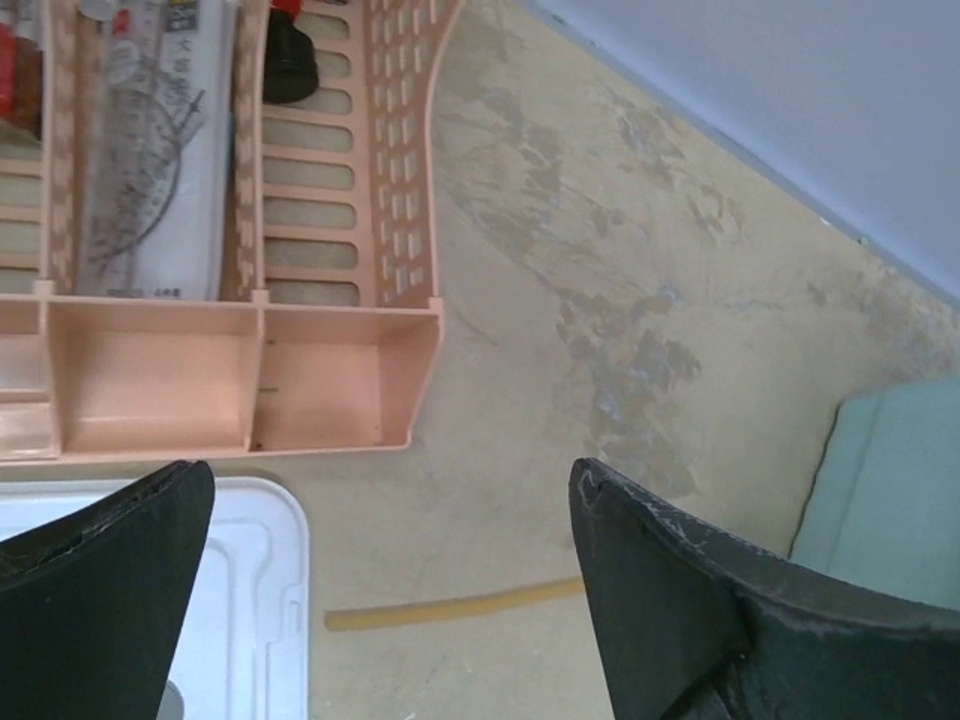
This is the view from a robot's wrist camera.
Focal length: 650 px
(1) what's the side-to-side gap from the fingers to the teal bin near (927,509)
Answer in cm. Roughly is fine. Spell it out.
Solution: Right: thirty-three centimetres.
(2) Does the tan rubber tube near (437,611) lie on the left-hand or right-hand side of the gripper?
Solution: Right.
